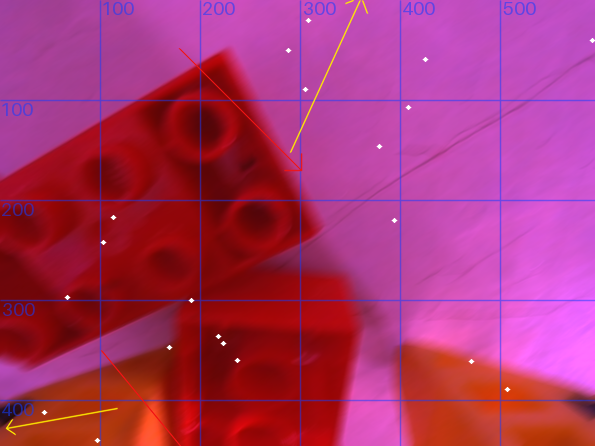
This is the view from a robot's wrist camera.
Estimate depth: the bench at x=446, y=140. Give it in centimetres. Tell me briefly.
Maybe 7.4 centimetres.
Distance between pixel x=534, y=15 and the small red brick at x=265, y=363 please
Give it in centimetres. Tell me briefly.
approx 8.1 centimetres
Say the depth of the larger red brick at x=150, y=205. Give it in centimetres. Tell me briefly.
That's 5.7 centimetres.
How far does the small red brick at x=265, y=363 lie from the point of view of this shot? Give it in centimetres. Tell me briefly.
Roughly 6.9 centimetres from the viewpoint.
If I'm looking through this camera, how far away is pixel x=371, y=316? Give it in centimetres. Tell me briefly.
Depth: 8.9 centimetres.
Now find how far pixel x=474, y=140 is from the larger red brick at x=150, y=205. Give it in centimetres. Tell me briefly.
Around 6.3 centimetres, point to point.
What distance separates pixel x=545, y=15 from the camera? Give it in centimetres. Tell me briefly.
Somewhere near 6.6 centimetres.
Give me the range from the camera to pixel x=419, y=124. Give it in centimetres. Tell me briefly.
Estimated at 7.3 centimetres.
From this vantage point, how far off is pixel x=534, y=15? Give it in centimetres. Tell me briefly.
6.6 centimetres, roughly.
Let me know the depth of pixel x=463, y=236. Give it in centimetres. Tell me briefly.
Somewhere near 8.1 centimetres.
